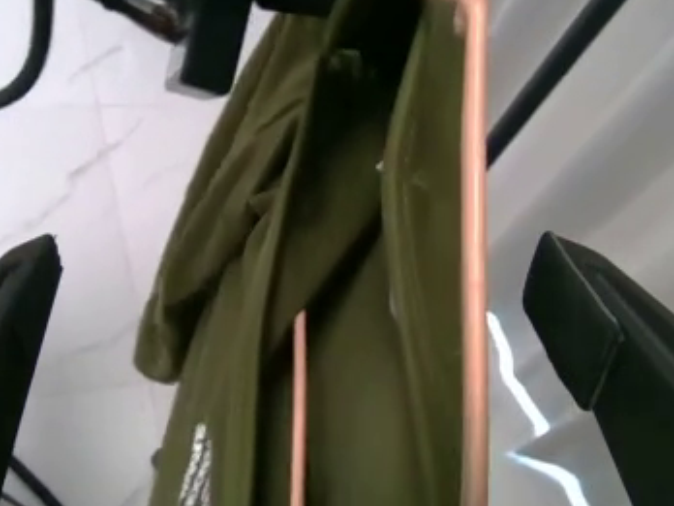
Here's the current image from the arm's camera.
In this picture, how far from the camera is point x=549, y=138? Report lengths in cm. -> 139.9
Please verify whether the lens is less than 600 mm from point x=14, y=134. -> nope
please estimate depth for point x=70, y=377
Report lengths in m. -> 1.186
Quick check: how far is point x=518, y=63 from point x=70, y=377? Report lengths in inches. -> 46.0
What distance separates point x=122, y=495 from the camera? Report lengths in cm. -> 110.7
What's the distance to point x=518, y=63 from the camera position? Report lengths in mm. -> 1455
